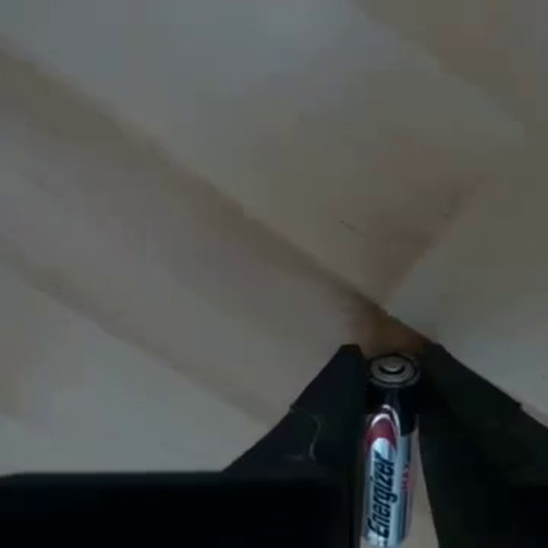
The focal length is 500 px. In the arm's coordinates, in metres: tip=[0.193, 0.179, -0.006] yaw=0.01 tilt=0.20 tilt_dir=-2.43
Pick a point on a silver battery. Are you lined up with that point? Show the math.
Silver battery: at (384, 448)
Going straight down, the gripper lands at: (392, 361)
Offset right in the picture: about 0.000 m
Offset up in the picture: about -0.008 m
Picture right, in the arm's axes = (cos(yaw), sin(yaw)) = (cos(0.01), sin(0.01)) = (1.000, 0.010)
Picture up, in the arm's axes = (-sin(yaw), cos(yaw)) = (-0.010, 1.000)
Move = offset right * picture right + offset up * picture up = 0.000 * (1.000, 0.010) + (-0.008) * (-0.010, 1.000) = (0.000, -0.008) m
New position = tip + move = (0.193, 0.179) + (0.000, -0.008) = (0.193, 0.171) m
Length of the move = sqrt(0.000^2 + (-0.008)^2) = 0.008 m
Lined up (within 0.02 m)? 0.008 < 0.02, so yes
